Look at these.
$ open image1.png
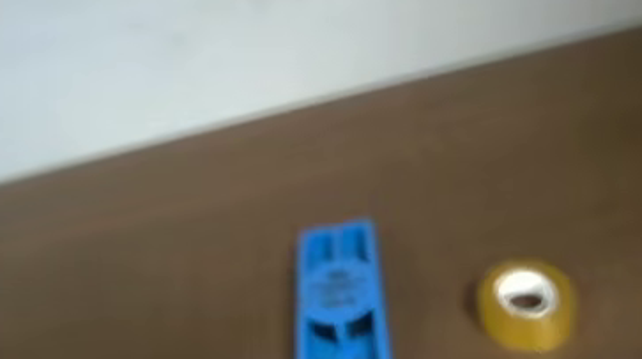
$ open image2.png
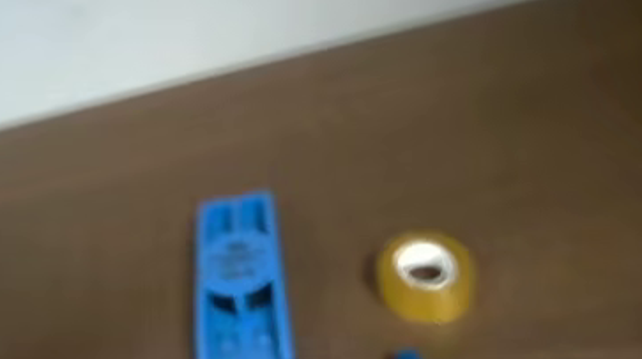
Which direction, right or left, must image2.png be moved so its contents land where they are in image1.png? Right.
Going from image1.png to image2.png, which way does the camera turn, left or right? Right.
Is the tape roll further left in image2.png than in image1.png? Yes.
